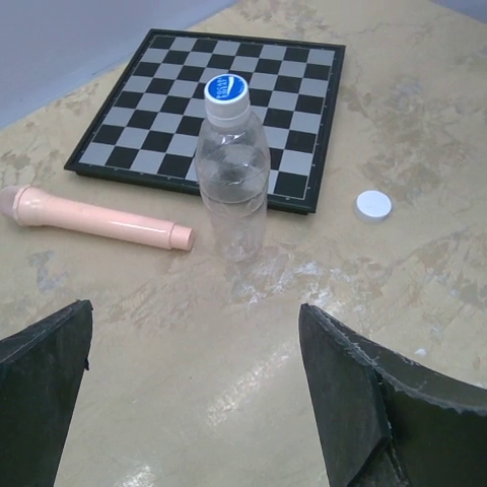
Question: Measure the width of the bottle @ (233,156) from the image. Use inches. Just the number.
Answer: 2.4

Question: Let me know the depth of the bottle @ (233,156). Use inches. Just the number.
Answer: 11.7

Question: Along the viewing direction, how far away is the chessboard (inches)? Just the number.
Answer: 20.2

